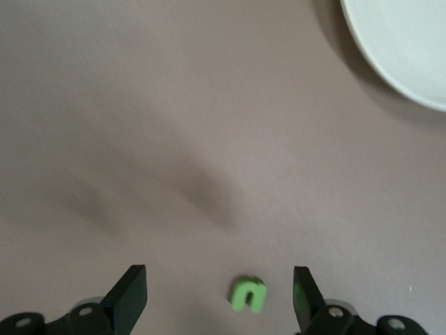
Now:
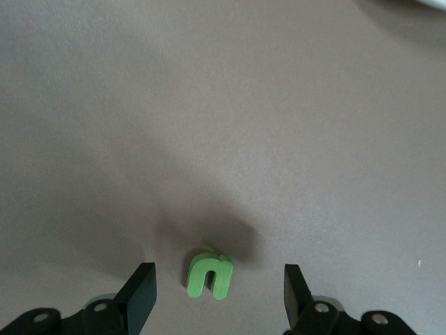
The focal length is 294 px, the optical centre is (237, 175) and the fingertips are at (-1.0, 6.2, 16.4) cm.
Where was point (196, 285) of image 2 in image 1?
[239, 302]
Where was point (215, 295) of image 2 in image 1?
[253, 309]
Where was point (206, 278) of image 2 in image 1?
[246, 297]
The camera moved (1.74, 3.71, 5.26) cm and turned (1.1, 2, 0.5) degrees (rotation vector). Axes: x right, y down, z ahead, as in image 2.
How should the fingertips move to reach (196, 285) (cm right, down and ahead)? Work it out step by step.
Match in image 1: (239, 302)
Lens distortion: small
Without the rotation = (239, 302) rotated by (-1.1, -2, -0.5) degrees = (230, 309)
Shift in x = 230 - 196 = 34 px
Pixels from centre = 230 - 237 = -7 px
Depth = (focal length × move right - pixels from centre × move ahead) / shift = (294 × 1.74 - (-7) × 5.26) / 34 = (511.56 - (-36.82)) / 34 = 548.38 / 34 = 16.1 cm
Right of the camera = (x - centre x) × depth / focal length = (196 - 237) × 16.1 / 294 = -2.2 cm
Down from the camera = (y - centre y) × depth / focal length = (285 - 175) × 16.1 / 294 = 6.0 cm
Offset = (right, down, depth) - fingertips = (-2.2, 6.0, 16.1) - (-1.0, 6.2, 16.4) = (-1.2, -0.2, -0.3) cm
Between the fingers? yes
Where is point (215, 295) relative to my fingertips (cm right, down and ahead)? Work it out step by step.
Match in image 1: (253, 309)
Lens distortion: small
Without the rotation = (253, 309) rotated by (-1.1, -2, -0.5) degrees = (244, 316)
Shift in x = 244 - 215 = 29 px
Pixels from centre = 244 - 237 = 7 px
Depth = (focal length × move right - pixels from centre × move ahead) / shift = (294 × 1.74 - 7 × 5.26) / 29 = (511.56 - 36.82) / 29 = 474.74 / 29 = 16.4 cm
Right of the camera = (x - centre x) × depth / focal length = (215 - 237) × 16.4 / 294 = -1.2 cm
Down from the camera = (y - centre y) × depth / focal length = (295 - 175) × 16.4 / 294 = 6.7 cm
Offset = (right, down, depth) - fingertips = (-1.2, 6.7, 16.4) - (-1.0, 6.2, 16.4) = (-0.2, 0.5, 0.0) cm
Between the fingers? yes
